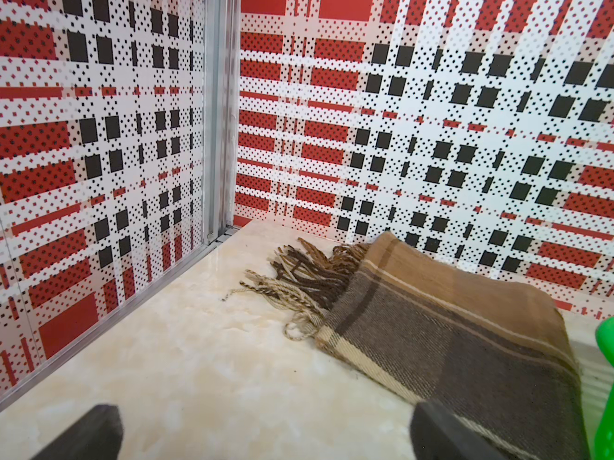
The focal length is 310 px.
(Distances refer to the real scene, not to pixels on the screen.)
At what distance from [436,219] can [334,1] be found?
0.325m

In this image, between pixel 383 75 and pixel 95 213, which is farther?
pixel 383 75

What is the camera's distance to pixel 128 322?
30.0cm

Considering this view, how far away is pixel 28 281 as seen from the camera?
0.260m

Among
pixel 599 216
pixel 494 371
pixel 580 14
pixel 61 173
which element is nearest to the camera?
pixel 61 173

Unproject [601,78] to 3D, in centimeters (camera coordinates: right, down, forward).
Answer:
(32.9, -16.0, 41.3)

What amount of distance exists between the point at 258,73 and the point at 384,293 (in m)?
0.363

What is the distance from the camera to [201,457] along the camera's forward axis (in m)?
0.206

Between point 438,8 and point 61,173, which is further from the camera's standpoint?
point 438,8

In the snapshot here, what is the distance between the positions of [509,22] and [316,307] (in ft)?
1.262

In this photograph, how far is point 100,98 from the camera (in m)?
0.296

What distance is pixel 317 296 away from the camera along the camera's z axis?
0.370 m

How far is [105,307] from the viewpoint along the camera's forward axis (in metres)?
0.357

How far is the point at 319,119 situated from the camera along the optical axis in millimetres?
498

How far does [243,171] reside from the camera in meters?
0.558

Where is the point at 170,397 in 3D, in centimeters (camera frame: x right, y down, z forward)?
(-11.2, 12.9, 23.9)

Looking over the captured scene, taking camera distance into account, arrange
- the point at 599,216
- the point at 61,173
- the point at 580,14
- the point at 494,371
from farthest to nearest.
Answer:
the point at 599,216 > the point at 580,14 > the point at 494,371 > the point at 61,173

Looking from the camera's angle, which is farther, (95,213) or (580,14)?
(580,14)

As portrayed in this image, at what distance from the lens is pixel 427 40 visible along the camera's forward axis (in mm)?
434

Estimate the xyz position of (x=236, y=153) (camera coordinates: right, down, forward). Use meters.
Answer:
(-0.127, -0.127, 0.548)

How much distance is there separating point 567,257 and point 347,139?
13.49 inches

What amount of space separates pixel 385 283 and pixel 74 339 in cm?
37.0

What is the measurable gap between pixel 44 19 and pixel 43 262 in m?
0.200
